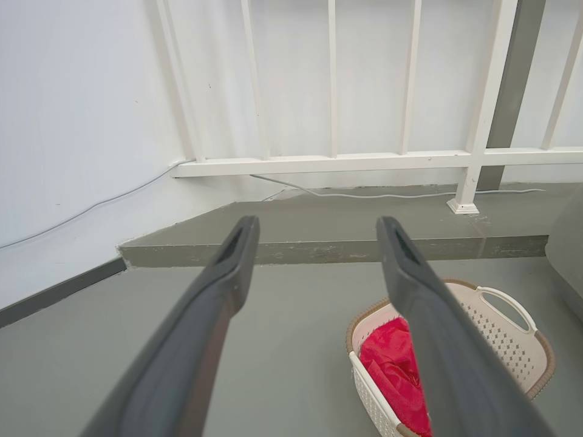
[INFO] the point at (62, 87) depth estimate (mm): 655
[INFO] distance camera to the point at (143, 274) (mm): 883
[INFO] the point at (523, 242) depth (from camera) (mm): 766
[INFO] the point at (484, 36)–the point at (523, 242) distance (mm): 568
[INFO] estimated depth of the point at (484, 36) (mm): 738
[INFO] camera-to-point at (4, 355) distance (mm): 684
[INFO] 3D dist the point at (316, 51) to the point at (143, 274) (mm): 777
